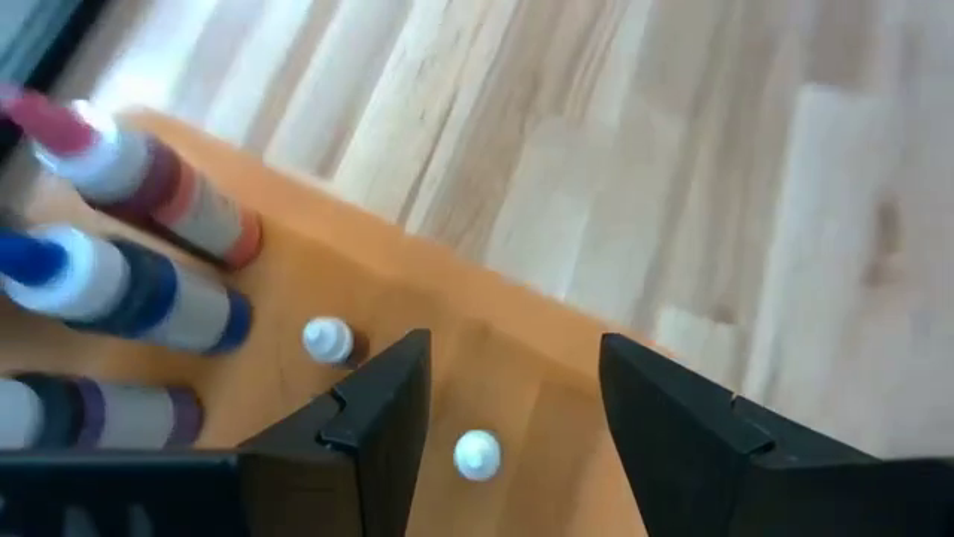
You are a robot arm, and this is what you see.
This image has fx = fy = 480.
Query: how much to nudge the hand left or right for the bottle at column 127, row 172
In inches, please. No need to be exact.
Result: left: 5 in
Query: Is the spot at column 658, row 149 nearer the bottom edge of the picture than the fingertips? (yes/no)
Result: no
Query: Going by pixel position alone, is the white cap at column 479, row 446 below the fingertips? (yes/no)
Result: yes
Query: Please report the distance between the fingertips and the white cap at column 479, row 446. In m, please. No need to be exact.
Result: about 0.08 m
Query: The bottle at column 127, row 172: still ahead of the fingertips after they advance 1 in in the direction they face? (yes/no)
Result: yes
